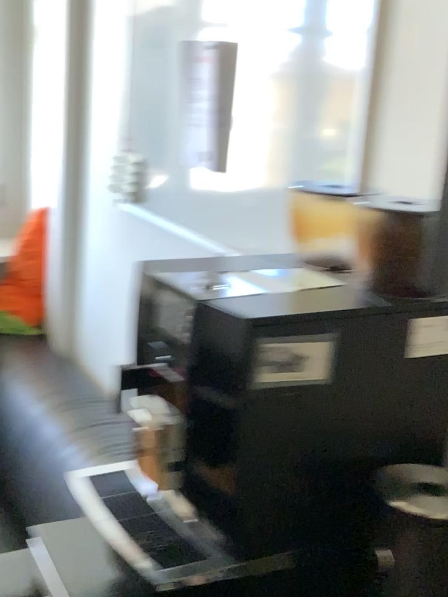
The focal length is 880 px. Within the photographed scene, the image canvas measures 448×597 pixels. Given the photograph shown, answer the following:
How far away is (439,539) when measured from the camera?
3.68ft

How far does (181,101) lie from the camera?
204cm

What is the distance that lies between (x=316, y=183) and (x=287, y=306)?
559mm

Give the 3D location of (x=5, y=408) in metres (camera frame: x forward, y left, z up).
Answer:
(2.61, 0.65, -0.33)

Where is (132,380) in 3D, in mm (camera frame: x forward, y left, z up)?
(1163, 122, -108)

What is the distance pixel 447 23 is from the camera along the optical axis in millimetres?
1270

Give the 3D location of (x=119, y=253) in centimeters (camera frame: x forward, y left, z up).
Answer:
(248, 30, 13)

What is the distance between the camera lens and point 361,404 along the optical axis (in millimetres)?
1101

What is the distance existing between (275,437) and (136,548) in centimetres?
24

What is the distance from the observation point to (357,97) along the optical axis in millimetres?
1472

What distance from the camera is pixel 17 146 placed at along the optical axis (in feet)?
11.5

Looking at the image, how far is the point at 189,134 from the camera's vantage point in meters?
2.02

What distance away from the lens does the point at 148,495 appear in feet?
3.89

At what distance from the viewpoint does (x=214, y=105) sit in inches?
74.9

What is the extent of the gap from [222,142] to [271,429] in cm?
92
